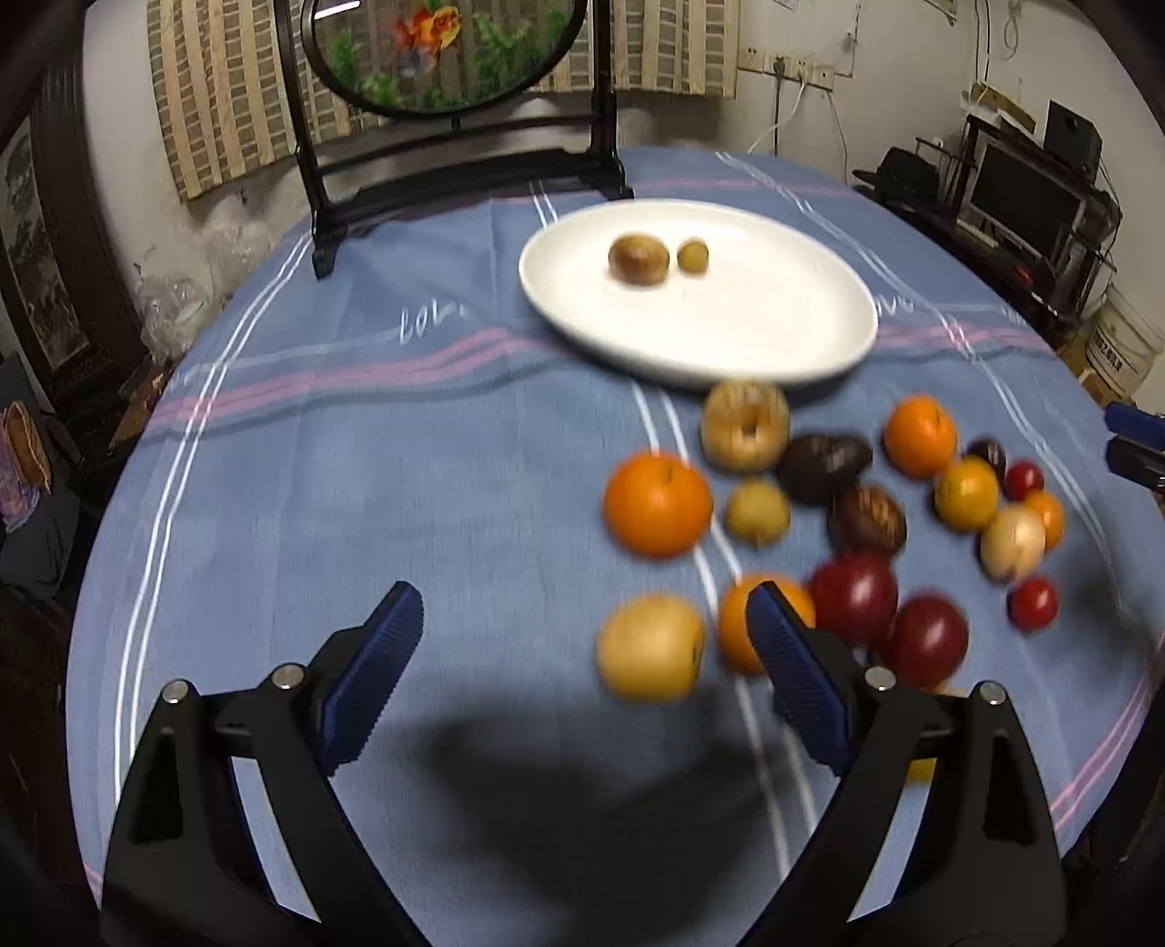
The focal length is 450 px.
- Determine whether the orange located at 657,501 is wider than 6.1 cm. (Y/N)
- N
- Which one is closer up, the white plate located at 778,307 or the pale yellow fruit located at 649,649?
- In the comparison between the white plate located at 778,307 and the pale yellow fruit located at 649,649, the closer to the camera is the pale yellow fruit.
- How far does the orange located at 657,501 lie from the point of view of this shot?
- The camera sees the orange located at 657,501 at a depth of 16.5 cm.
